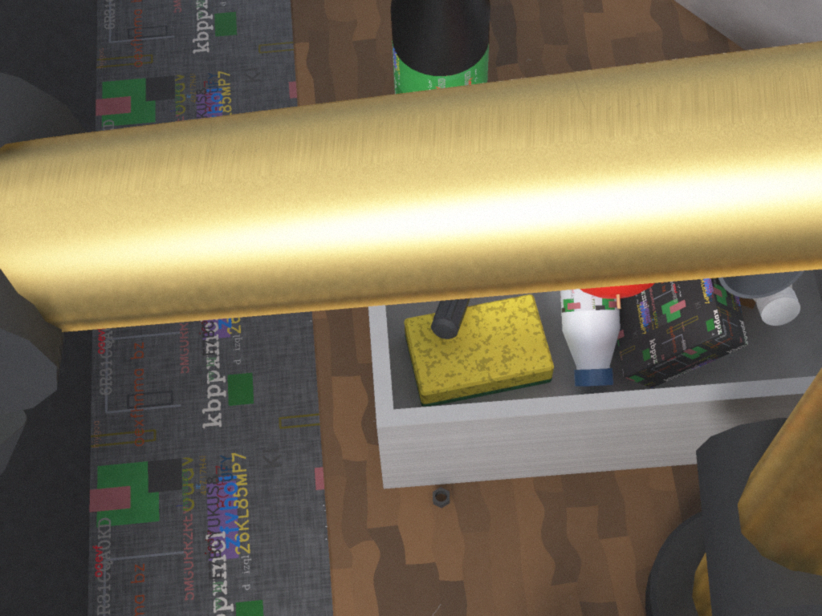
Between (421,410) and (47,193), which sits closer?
(47,193)

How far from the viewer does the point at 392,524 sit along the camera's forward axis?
1050 mm

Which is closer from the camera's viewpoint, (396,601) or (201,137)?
(201,137)

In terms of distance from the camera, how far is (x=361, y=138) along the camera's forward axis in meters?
0.52

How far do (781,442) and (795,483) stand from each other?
1.00 inches

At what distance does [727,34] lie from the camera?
1257 millimetres

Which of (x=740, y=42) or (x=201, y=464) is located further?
(x=201, y=464)

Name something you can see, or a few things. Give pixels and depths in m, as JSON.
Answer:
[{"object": "nut", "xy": [441, 492], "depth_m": 1.057}]

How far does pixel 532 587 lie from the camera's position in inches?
40.33

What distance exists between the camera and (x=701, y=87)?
0.48 metres

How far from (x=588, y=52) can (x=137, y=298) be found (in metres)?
0.79

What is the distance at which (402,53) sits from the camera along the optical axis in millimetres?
1060

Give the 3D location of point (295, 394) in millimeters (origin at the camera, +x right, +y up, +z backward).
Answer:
(-154, -115, -1848)

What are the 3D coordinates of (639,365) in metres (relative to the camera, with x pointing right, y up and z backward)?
(0.176, -0.044, -1.065)

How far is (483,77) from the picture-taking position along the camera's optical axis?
3.598 ft

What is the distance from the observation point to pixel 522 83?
0.52 metres

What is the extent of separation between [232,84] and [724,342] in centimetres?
123.2

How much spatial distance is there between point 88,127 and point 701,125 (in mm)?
1647
